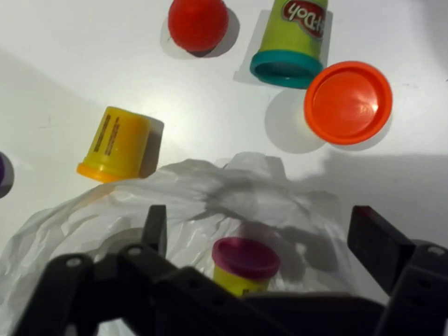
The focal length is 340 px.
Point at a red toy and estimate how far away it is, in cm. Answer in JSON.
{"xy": [198, 17], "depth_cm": 23.4}
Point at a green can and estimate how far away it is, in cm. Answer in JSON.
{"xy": [291, 42], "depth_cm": 22.5}
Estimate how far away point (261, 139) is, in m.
0.28
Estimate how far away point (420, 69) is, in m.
0.25
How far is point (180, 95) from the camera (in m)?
0.29
